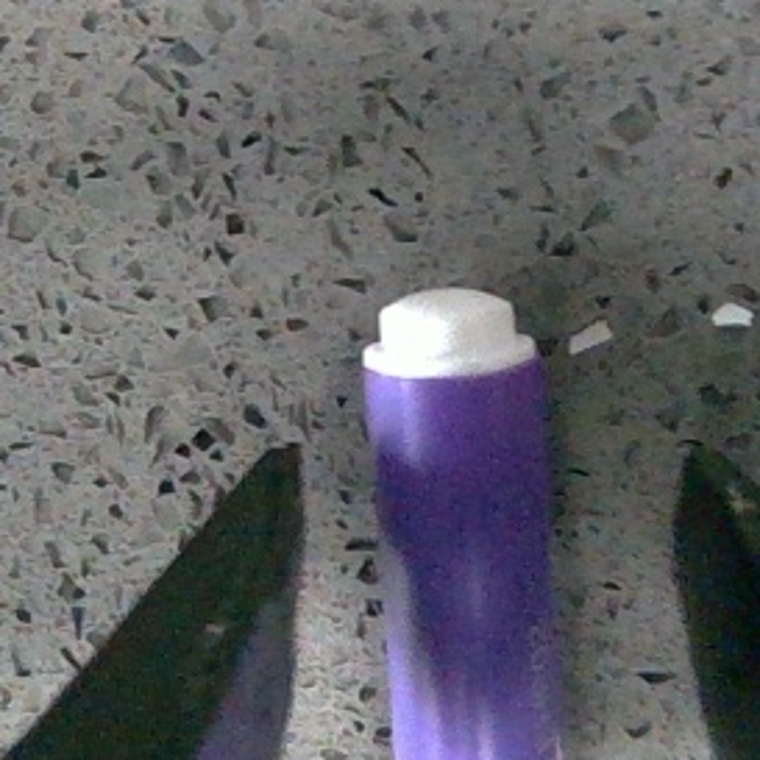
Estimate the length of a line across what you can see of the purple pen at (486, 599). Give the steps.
Actual size ≈ 1.5 cm
Edge pixels: (386, 606), (552, 595)
Size in pixels = sqrt((552 - 386)^2 + (606 - 595)^2) = 166 px
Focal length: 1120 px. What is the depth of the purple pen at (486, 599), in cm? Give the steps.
Distance = focal length * actual size / size in pixels = 1120 * 1.5 / 166 = 10.1 cm
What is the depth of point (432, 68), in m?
0.100
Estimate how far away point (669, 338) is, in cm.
9.9
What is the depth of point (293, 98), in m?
0.102
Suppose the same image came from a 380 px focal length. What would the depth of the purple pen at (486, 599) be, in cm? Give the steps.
Distance = focal length * actual size / size in pixels = 380 * 1.5 / 166 = 3.4 cm
